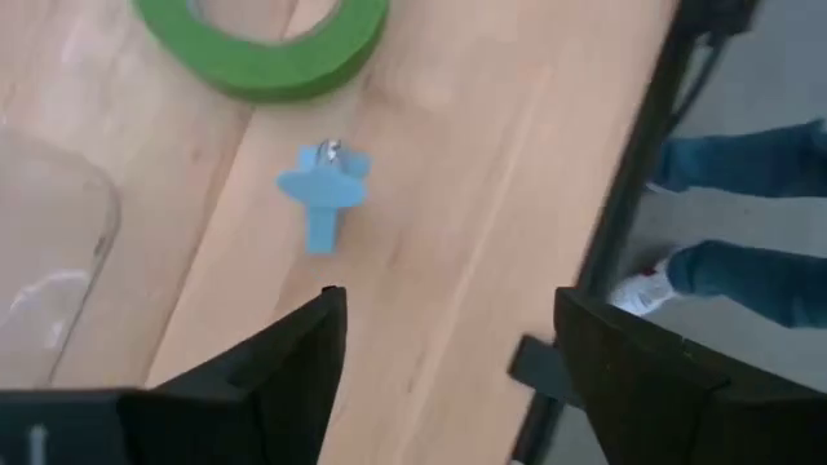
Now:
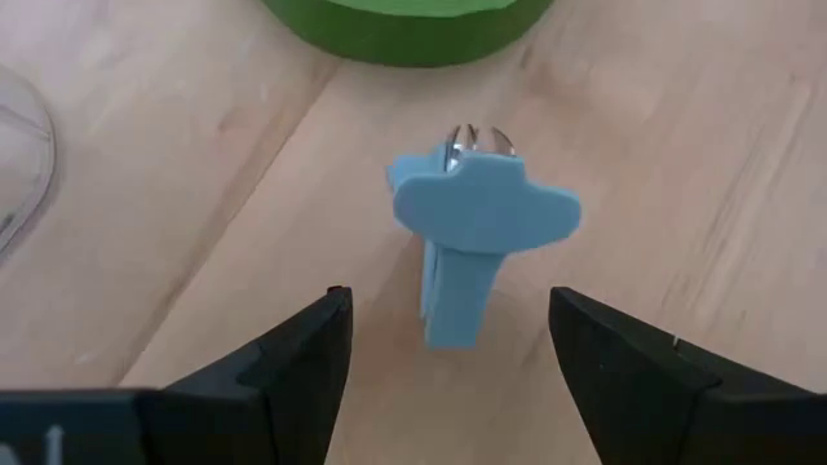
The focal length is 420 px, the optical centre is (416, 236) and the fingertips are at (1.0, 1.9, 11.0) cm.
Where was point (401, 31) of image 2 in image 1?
[283, 92]
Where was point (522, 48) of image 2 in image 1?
[363, 76]
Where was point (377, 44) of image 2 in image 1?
[272, 97]
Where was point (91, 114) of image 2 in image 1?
[122, 168]
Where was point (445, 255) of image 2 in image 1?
[311, 210]
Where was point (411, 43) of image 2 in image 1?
[289, 96]
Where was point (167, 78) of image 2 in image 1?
[155, 134]
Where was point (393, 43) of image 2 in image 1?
[279, 98]
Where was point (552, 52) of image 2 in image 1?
[384, 74]
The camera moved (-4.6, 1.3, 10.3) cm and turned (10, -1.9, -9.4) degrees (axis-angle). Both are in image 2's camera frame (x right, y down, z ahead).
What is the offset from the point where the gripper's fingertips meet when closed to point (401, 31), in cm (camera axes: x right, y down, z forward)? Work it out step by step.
In image 1: (283, 92)
Lens distortion: small
Without the rotation = (283, 92) rotated by (-10, 1.9, 9.4) degrees = (322, 153)
Parallax in y = 153 − 31 = 122 px
Pixels from centre = 153 − 236 = -83 px
Depth = (focal length × move down − pixels from centre × move ahead) / parallax = (420 × 1.3 − (-83) × 10.3) / 122 = (546 − (-854.9)) / 122 = 1400.9 / 122 = 11.5 cm
Right of the camera = (x − centre x) × depth / focal length = (401 − 416) × 11.5 / 420 = -0.4 cm
Down from the camera = (y − centre y) × depth / focal length = (31 − 236) × 11.5 / 420 = -5.6 cm
Offset = (right, down, depth) − fingertips = (-0.4, -5.6, 11.5) − (1.0, 1.9, 11.0) = (-1.4, -7.5, 0.5) cm
Would the fingertips close on that exact spot? no
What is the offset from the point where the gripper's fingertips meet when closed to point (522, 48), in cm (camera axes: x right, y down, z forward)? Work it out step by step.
In image 1: (363, 76)
Lens distortion: small
Without the rotation = (363, 76) rotated by (-10, 1.9, 9.4) degrees = (399, 151)
Parallax in x = 399 − 522 = -123 px
Pixels from centre = 399 − 416 = -17 px
Depth = (focal length × move right − pixels from centre × move ahead) / parallax = (420 × (-4.6) − (-17) × 10.3) / (-123) = (-1932 − (-175.1)) / (-123) = -1756.9 / (-123) = 14.3 cm
Right of the camera = (x − centre x) × depth / focal length = (522 − 416) × 14.3 / 420 = 3.6 cm
Down from the camera = (y − centre y) × depth / focal length = (48 − 236) × 14.3 / 420 = -6.4 cm
Offset = (right, down, depth) − fingertips = (3.6, -6.4, 14.3) − (1.0, 1.9, 11.0) = (2.6, -8.3, 3.3) cm
Would the fingertips close on that exact spot? no
